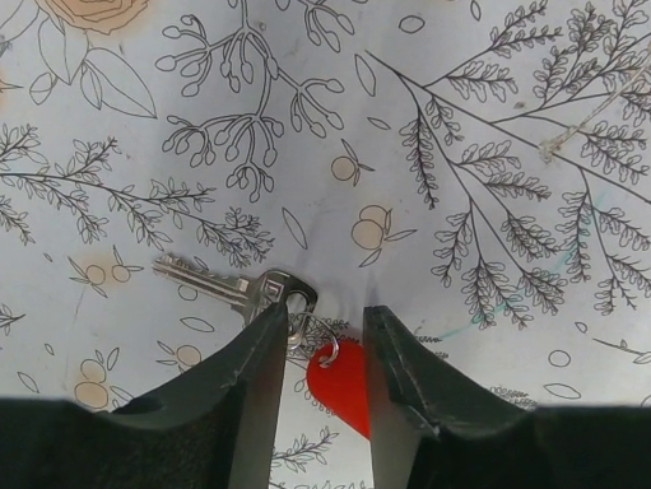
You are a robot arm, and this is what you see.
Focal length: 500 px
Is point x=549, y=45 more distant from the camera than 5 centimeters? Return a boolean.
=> True
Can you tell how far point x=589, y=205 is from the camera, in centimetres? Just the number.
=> 13.4
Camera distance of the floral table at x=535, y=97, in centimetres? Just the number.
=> 12.9
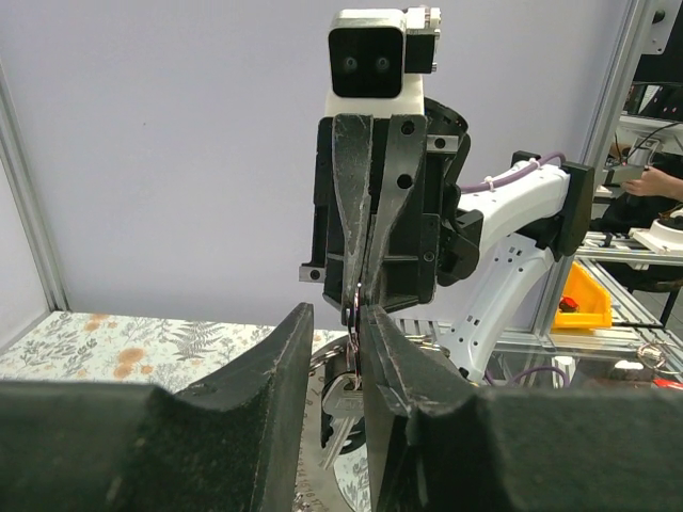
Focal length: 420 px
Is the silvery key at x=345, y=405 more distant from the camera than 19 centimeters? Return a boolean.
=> False
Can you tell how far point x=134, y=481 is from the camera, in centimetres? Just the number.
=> 3.2
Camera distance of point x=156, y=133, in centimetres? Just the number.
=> 73.8
